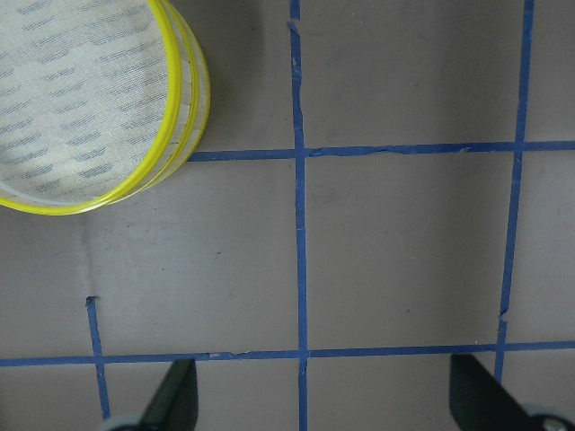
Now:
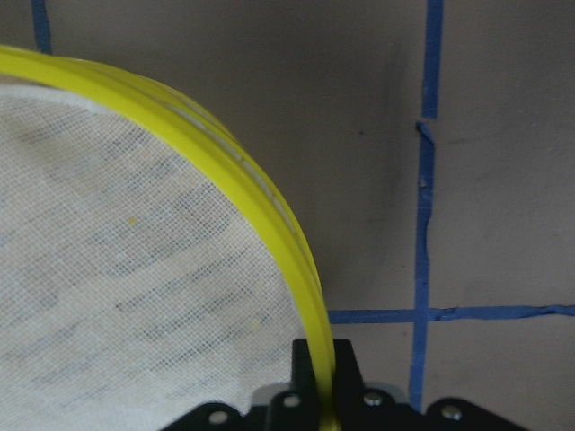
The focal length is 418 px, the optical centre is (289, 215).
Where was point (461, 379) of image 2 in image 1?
[328, 199]
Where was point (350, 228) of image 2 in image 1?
[250, 93]
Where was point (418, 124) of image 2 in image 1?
[288, 23]
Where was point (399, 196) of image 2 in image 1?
[280, 70]
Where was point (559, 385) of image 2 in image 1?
[394, 203]
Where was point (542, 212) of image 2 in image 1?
[372, 81]
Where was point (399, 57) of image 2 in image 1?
out of view
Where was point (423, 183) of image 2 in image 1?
[294, 62]
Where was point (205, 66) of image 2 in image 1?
out of view
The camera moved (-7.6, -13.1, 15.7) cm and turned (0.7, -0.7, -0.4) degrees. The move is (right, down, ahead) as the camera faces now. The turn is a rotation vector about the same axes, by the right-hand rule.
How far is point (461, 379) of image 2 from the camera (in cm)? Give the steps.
Same point in image 1: (328, 199)
Lens distortion: small
Corrected for the turn = (328, 199) rotated by (-0.7, 0.7, 0.4) degrees = (333, 204)
Parallax in y = 204 - 379 = -175 px
Pixels from centre = 204 - 215 = -11 px
Depth = (focal length * move down - pixels from centre * move ahead) / parallax = (418 * (-13.1) - (-11) * 15.7) / (-175) = (-5475.8 - (-172.7)) / (-175) = -5303.1 / (-175) = 30.3 cm
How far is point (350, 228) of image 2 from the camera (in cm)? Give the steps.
Same point in image 1: (250, 93)
Lens distortion: small
Corrected for the turn = (250, 93) rotated by (-0.7, 0.7, 0.4) degrees = (256, 98)
Parallax in y = 98 - 228 = -130 px
Pixels from centre = 98 - 215 = -117 px
Depth = (focal length * move down - pixels from centre * move ahead) / parallax = (418 * (-13.1) - (-117) * 15.7) / (-130) = (-5475.8 - (-1836.9)) / (-130) = -3638.9 / (-130) = 28.0 cm
